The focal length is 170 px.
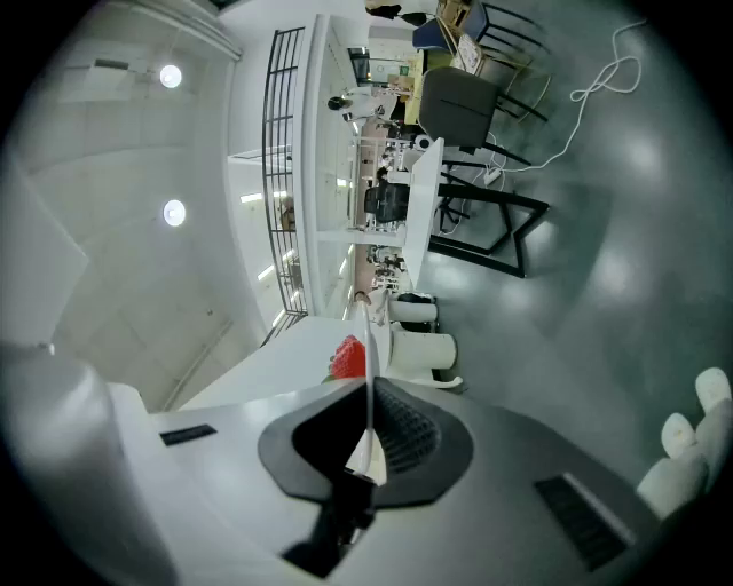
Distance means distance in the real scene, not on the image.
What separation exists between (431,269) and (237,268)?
5589mm

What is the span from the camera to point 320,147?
3.003 m

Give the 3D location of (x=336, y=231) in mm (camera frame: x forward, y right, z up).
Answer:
(3713, -771, 1409)

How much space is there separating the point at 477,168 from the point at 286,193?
3977 millimetres

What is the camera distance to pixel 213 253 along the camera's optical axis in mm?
3749

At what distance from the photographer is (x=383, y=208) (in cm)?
190.8

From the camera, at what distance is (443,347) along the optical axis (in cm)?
171.0

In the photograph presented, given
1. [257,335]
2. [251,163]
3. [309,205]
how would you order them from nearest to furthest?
[309,205]
[251,163]
[257,335]

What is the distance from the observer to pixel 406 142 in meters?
2.781

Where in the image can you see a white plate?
(369, 339)

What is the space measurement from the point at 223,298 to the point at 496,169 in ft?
21.825

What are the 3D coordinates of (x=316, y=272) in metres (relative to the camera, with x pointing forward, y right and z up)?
(4.345, -1.393, 0.558)

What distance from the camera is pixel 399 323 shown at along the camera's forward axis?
2.668 m

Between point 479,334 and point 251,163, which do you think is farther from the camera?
point 251,163

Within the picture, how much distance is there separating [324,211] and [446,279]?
3.411 metres

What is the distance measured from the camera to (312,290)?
4.633 meters

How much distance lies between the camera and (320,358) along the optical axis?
6.862 feet

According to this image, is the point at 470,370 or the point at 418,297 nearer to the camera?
the point at 470,370
